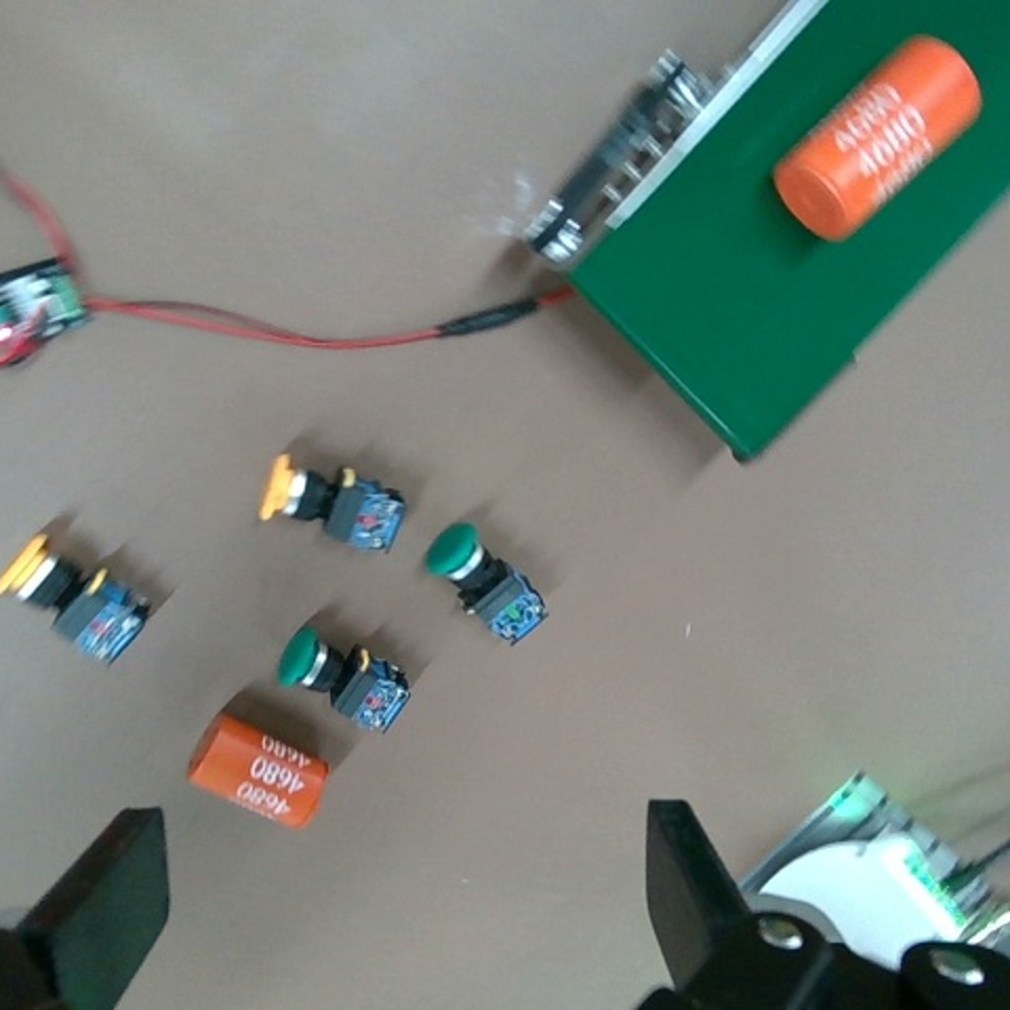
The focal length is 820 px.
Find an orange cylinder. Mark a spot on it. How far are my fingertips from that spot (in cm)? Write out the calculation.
Where the fingertips would meet: pixel (412, 822), depth ≈ 16.4 cm
Orange cylinder: pixel (259, 771), depth ≈ 50.2 cm
Ahead = object depth - fingertip depth = 50.2 - 16.4 = 33.8 cm
Right of the fingertips ≈ -11.5 cm
Down from the fingertips ≈ 9.6 cm
Straight-line distance = √(ahead² + right² + down²) = √(33.8² + (-11.5)² + 9.6²) = 37.0 cm
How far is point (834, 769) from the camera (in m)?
0.630
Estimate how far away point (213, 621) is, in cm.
50.6
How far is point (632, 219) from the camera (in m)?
0.399
